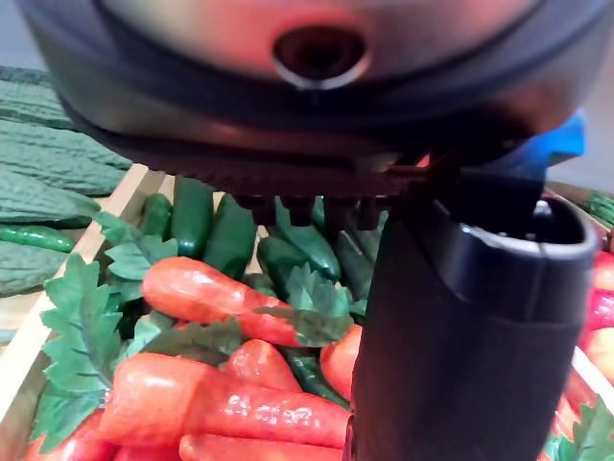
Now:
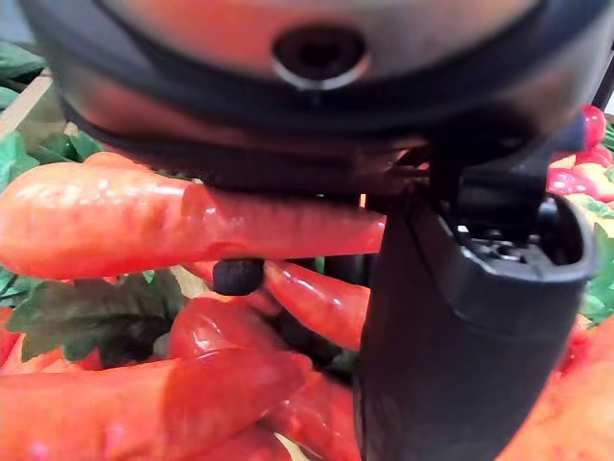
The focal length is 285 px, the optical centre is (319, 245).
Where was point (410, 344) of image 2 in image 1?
on the gripper
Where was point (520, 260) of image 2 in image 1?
on the gripper
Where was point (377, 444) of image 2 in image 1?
out of view
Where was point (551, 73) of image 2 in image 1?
on the gripper
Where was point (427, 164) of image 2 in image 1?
on the gripper
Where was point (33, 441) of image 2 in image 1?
out of view
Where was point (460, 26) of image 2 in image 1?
on the gripper
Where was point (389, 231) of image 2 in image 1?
on the gripper
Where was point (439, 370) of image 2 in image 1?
on the gripper
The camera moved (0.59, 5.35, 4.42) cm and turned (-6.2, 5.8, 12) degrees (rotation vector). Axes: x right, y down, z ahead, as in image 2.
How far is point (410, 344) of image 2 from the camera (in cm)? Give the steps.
Same point in image 1: it moves with the camera, so can't triangulate
Estimated depth: about 5.5 cm
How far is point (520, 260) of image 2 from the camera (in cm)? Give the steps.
Same point in image 1: it moves with the camera, so can't triangulate
Estimated depth: about 4.2 cm
